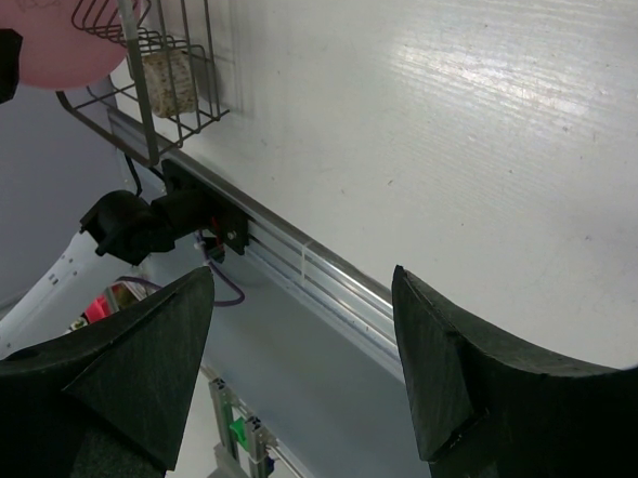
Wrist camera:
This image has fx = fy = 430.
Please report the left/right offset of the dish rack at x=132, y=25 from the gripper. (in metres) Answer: Left by 0.141 m.
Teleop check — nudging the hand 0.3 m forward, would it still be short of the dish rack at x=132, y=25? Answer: No.
